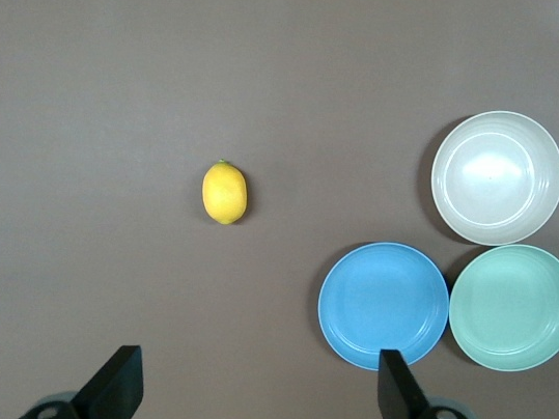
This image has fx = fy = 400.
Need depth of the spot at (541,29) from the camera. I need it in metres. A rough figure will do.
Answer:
Its depth is about 0.59 metres.
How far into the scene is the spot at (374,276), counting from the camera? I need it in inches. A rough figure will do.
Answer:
24 inches, roughly.
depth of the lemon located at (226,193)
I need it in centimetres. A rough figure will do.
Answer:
Close to 56 centimetres.
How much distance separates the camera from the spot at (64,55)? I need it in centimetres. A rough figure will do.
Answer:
Roughly 60 centimetres.
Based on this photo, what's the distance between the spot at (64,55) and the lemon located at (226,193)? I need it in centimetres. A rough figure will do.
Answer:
32 centimetres or so.
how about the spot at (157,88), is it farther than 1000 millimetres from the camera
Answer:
No
